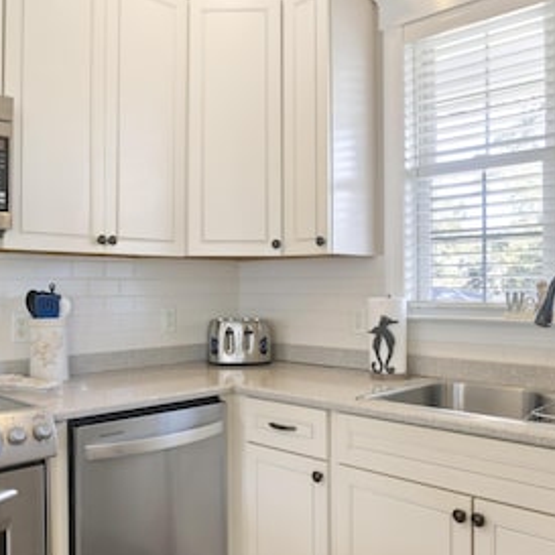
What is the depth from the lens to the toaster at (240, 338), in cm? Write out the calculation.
Opposite edges: (206, 341), (273, 341)
True span parallel to the image plane ≈ 29.9 cm
Span in pixels = 273 - 206 = 67 px
Focal length ≈ 640 px
Distance from the camera = focal length · true span / span in pixels = 640 · 29.9 / 67 = 285.6 cm
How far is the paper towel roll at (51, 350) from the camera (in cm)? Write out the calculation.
Opposite edges: (48, 318), (49, 382)
True span parallel to the image plane ≈ 23.9 cm
Span in pixels = √((49 - 48)² + (382 - 318)²) = 64 px
Distance from the camera = focal length · true span / span in pixels = 640 · 23.9 / 64 = 239.0 cm
